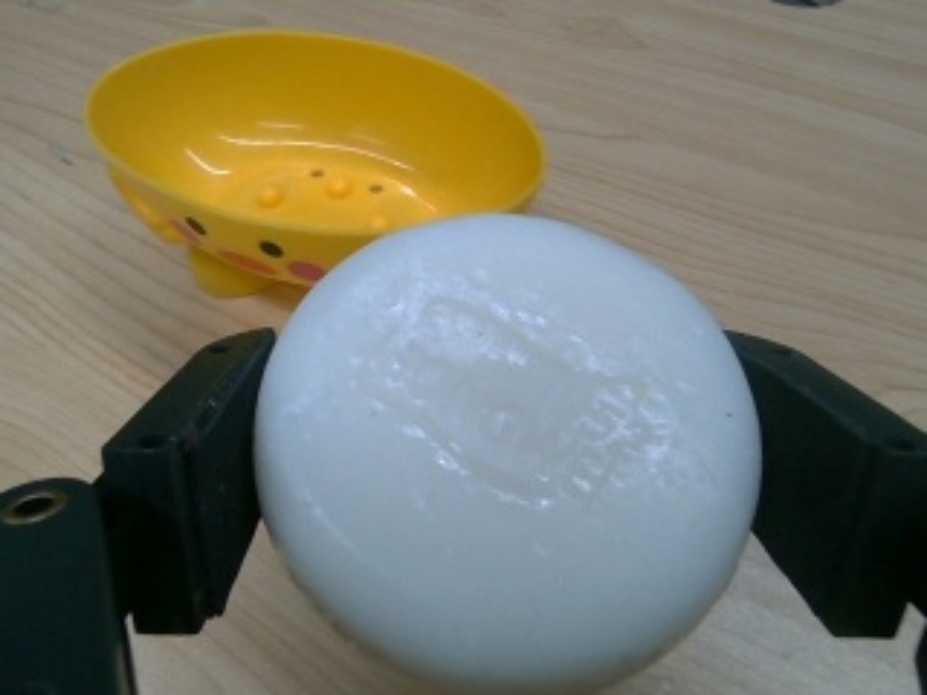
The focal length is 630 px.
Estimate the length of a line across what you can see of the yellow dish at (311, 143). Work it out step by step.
Physical size ≈ 9.9 cm
Opposite edges: (129, 202), (476, 80)
Size in pixels = √((476 − 129)² + (202 − 80)²) = 368 px
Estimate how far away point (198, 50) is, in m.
0.186
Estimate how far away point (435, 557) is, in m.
0.067
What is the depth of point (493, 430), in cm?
7.1
